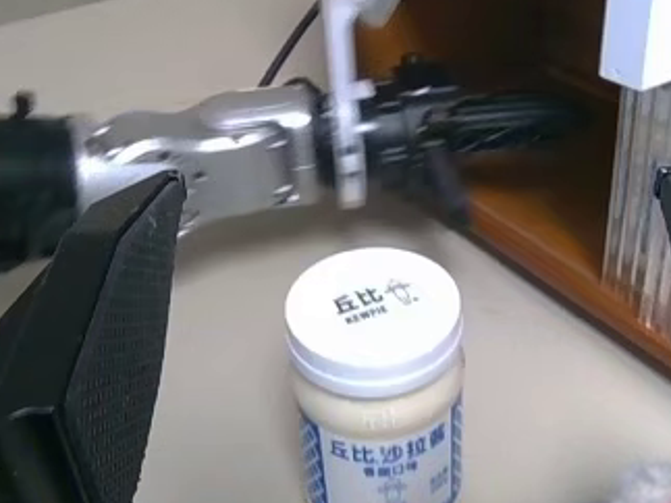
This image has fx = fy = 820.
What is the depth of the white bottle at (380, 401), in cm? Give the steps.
True size ≈ 4.9 cm
Opposite edges: (300, 410), (459, 393)
Size in pixels = sqrt((459 - 300)^2 + (410 - 393)^2) = 160 px
Distance from the camera = focal length * true size / size in pixels = 820 * 4.9 / 160 = 25.1 cm
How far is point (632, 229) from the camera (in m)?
0.327
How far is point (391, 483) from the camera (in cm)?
25.5
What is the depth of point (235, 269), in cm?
41.8
